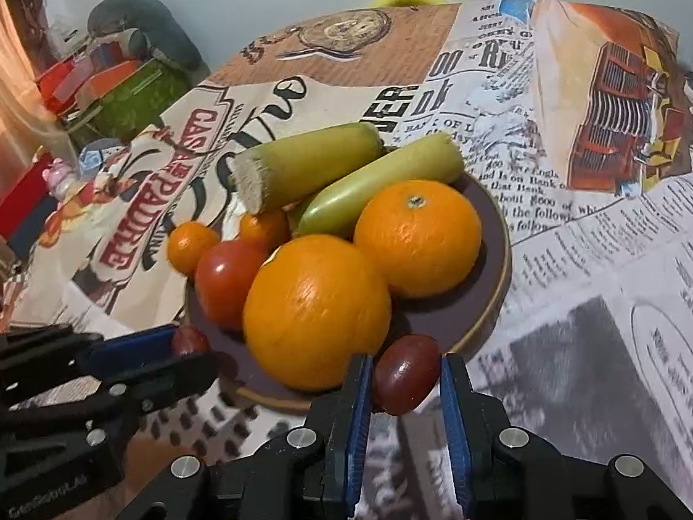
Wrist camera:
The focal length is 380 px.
<question>If this picture were projected onto a translucent screen, which side would the red tomato at 226,269 be on for someone watching from behind it: left or right?</question>
<answer>right</answer>
<question>Say someone nudges the red tomato at 226,269 straight toward the middle of the picture. Would it slide right or left?</question>
<answer>right</answer>
<question>Taking min over x of the image's centre point and the dark round plate at 459,317, which would be picked, the object or the centre?</question>
<answer>the centre</answer>
<question>After applying np.flipud to the image, which would appear lower, the red tomato at 226,269 or the small dark red fruit at 407,370?</question>
<answer>the red tomato</answer>
<question>Is the dark round plate at 459,317 closer to the image's left edge than to its right edge?</question>
<answer>no</answer>
